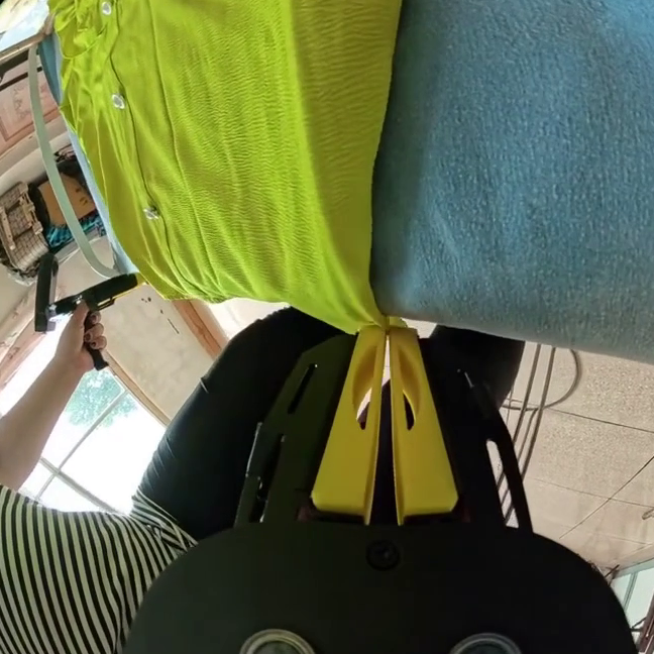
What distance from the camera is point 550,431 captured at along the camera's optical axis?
68.7 centimetres

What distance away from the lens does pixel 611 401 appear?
0.484 metres

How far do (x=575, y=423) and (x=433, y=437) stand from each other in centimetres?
92.8

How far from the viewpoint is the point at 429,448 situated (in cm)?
6.6

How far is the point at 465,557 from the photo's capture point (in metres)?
0.038

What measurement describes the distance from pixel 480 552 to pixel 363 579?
0.023 meters

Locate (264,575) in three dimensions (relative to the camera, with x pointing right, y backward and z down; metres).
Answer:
(-0.014, -0.041, 0.046)

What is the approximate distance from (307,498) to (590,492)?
4.565ft

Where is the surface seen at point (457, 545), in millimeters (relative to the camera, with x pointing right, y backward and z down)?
(23, -40, 42)

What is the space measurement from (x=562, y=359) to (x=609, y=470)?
23.23 inches

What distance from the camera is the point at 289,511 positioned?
58 mm

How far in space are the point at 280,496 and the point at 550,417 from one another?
94.7cm

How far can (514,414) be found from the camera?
71.4cm

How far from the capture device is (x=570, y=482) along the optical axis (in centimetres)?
74.5

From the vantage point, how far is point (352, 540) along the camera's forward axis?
45 millimetres

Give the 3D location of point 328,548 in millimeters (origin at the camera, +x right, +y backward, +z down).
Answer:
(-2, -44, 42)

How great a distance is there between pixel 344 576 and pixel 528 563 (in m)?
0.036

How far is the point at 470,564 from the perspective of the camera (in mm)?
36
